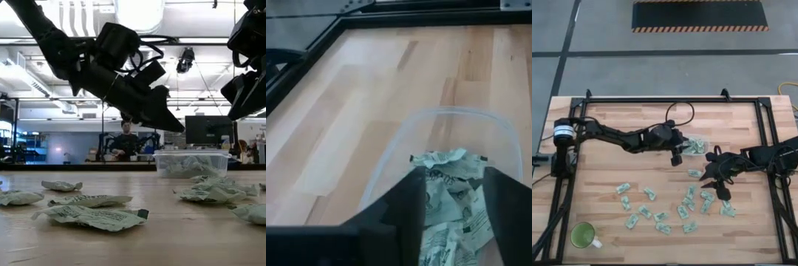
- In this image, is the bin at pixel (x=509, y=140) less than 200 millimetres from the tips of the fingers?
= Yes
